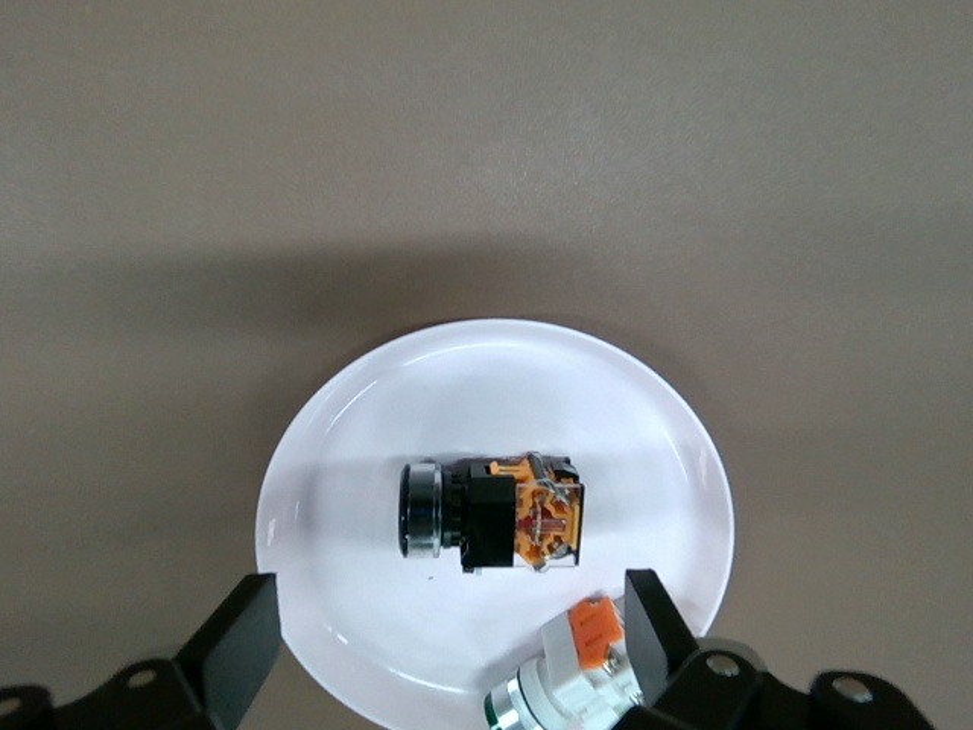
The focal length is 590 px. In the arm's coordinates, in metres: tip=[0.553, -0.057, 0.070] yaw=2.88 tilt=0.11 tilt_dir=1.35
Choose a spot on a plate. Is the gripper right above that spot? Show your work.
Plate: pixel (406, 639)
Where the gripper would land: (458, 500)
Error right in the image ≈ -0.025 m
Error up in the image ≈ -0.075 m
Image right, in the arm's axes = (cos(yaw), sin(yaw)) = (cos(2.88), sin(2.88)) = (-0.966, 0.259)
Image up, in the arm's axes = (-sin(yaw), cos(yaw)) = (-0.259, -0.966)
Move = error right × image right + error up × image up = -0.025 × (-0.966, 0.259) + (-0.075) × (-0.259, -0.966) = (0.044, 0.066) m
Goal = tip + move = (0.553, -0.057) + (0.044, 0.066) = (0.597, 0.009) m
Length of the move = √(0.044² + 0.066²) = 0.079 m
Lined up (within 0.02 m)? 0.079 ≥ 0.02, so no
